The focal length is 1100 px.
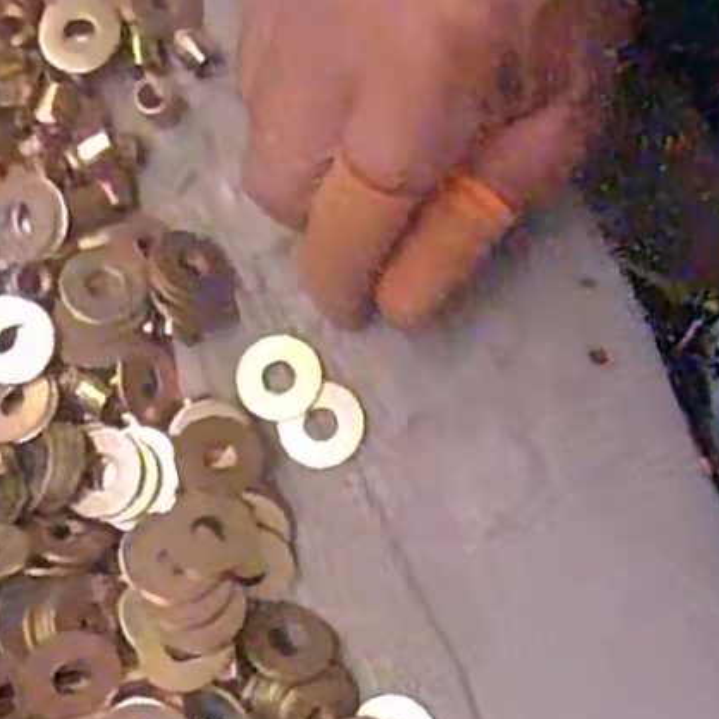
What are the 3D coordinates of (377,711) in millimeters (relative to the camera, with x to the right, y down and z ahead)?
(4, 83, 259)

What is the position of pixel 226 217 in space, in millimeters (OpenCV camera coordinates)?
(-34, -37, 281)

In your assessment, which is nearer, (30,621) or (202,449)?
(30,621)

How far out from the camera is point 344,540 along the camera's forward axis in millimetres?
265

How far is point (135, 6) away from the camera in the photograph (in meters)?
0.282

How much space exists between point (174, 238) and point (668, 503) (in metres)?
0.138

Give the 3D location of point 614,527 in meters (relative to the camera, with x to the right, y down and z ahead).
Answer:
(0.062, 0.041, 0.271)

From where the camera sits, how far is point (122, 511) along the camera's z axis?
0.831 feet

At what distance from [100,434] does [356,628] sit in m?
0.077

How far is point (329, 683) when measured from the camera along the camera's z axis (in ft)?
0.836

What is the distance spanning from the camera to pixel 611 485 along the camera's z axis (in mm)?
272

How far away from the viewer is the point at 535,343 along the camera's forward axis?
0.277 m

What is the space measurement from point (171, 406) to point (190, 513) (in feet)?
0.100

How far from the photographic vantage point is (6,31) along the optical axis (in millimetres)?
282

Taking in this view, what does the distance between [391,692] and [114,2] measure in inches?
7.31

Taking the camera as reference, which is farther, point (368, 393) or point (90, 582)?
point (368, 393)

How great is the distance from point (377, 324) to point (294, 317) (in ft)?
0.068

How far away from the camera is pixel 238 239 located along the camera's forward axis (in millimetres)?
280

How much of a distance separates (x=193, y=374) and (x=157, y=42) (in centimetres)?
8.7

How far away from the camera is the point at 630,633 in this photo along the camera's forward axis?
0.267 m

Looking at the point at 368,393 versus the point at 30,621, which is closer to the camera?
the point at 30,621
